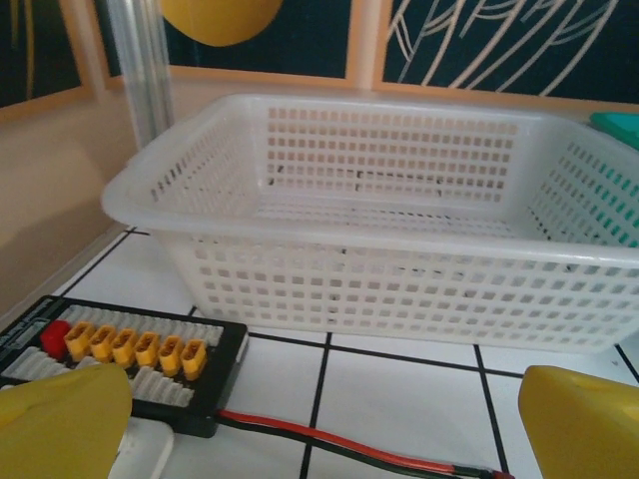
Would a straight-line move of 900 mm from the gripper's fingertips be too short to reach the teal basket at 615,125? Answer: no
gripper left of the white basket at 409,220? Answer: yes
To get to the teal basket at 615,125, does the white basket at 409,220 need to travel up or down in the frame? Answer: up
